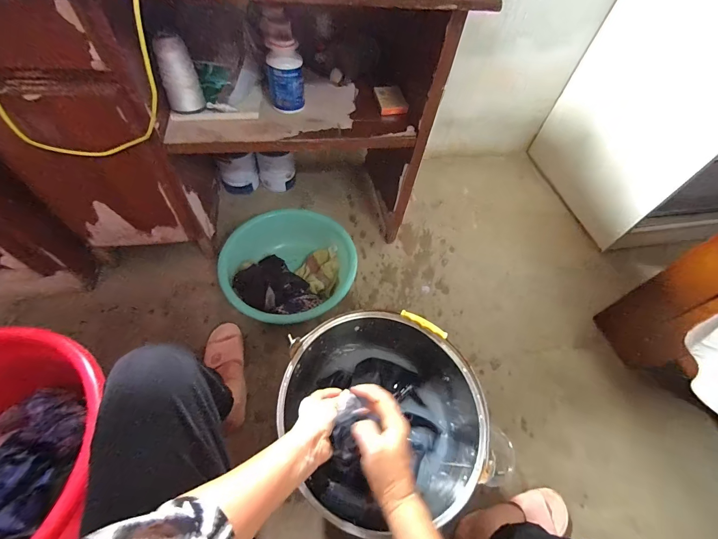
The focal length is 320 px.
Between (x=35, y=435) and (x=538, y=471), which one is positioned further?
(x=538, y=471)

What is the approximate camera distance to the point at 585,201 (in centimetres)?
112.6

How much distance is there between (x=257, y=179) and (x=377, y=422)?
942 mm

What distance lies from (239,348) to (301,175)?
65.3 cm

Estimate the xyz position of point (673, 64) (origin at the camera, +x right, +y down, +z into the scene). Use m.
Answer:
(0.845, -0.548, 0.846)

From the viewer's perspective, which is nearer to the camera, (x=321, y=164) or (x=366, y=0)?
(x=366, y=0)

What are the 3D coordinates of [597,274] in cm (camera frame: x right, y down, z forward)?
(78.8, 1.8, 104.2)

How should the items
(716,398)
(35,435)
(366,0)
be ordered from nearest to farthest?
(366,0)
(35,435)
(716,398)

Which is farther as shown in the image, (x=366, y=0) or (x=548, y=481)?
(x=548, y=481)

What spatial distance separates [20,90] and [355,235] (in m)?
0.781

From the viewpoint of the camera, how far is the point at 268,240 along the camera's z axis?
0.909m

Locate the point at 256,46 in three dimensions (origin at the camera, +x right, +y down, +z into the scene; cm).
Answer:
(-22.4, -48.7, 69.0)

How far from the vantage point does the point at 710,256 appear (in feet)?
2.145

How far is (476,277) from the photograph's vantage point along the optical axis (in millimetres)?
988

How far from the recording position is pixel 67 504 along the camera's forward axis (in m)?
0.369

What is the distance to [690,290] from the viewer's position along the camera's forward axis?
2.269 ft

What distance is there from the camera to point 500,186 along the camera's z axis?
1251mm

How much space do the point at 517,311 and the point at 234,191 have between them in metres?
0.976

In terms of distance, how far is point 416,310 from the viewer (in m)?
0.920

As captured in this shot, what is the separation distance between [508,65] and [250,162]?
898mm

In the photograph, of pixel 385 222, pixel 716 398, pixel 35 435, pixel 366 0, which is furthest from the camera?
pixel 385 222

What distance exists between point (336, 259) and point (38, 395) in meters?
0.676

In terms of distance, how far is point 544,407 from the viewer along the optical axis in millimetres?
787
